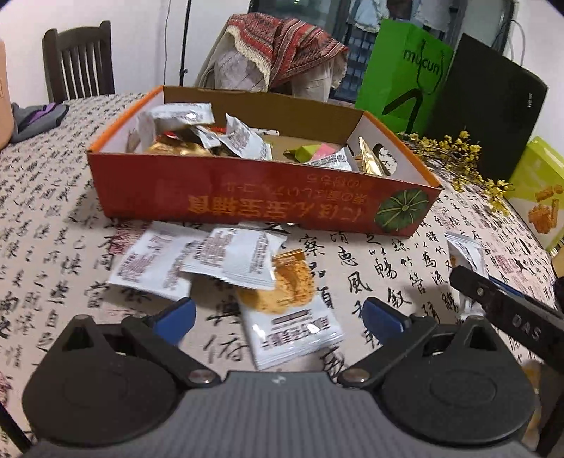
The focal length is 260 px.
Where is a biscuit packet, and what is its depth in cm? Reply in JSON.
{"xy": [288, 322], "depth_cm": 16.8}
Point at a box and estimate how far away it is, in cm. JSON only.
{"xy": [136, 186], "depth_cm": 18.9}
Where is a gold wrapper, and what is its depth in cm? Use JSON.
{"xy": [369, 162], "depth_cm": 24.6}
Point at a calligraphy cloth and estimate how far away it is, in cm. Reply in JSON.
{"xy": [61, 248], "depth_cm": 17.5}
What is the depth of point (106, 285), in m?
0.165
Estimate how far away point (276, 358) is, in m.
0.155
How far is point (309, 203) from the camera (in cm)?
22.3
